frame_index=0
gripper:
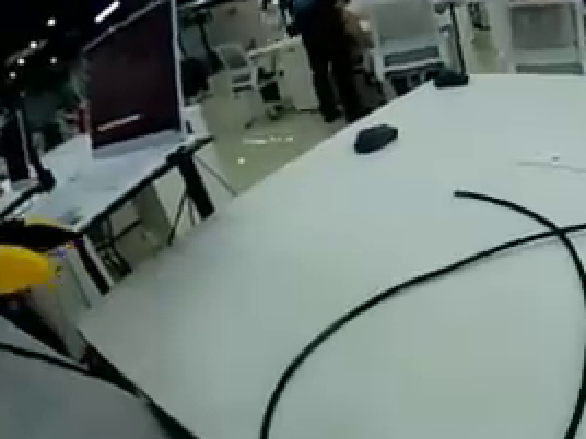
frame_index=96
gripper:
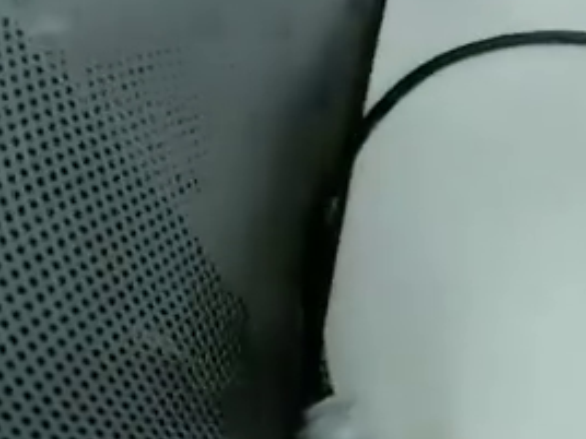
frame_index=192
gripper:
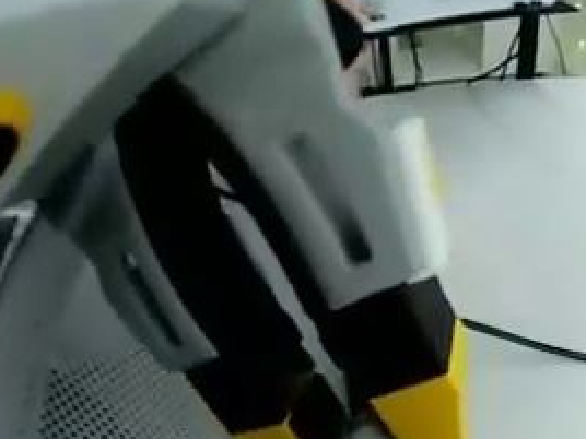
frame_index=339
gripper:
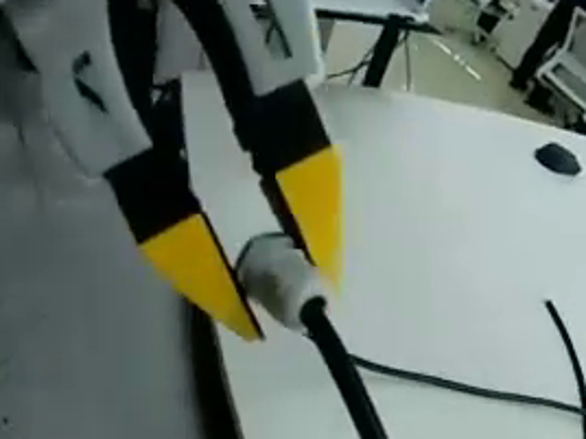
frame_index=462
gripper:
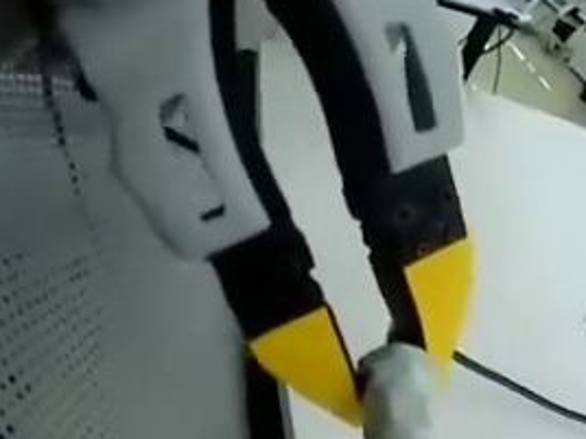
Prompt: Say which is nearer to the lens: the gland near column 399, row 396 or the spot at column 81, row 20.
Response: spot at column 81, row 20

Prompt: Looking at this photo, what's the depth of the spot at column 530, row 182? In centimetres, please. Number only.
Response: 50.5

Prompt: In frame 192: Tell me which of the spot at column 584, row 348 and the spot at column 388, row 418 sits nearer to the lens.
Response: spot at column 388, row 418

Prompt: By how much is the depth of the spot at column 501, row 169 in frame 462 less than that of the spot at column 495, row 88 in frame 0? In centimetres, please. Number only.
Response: 52.1

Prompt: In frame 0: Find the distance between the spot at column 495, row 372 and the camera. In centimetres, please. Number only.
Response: 31.9

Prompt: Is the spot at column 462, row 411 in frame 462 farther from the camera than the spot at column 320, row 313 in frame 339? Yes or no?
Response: yes

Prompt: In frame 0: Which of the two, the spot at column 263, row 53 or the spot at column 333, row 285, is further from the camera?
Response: spot at column 263, row 53

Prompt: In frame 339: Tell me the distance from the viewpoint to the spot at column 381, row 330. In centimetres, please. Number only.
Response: 36.0

